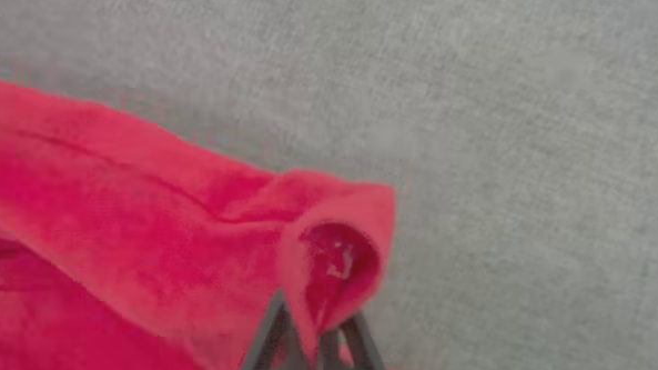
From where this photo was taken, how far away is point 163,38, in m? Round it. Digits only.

0.21

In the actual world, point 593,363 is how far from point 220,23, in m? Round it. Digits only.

0.18

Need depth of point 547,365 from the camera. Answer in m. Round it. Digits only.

0.18

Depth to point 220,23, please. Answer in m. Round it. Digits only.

0.21

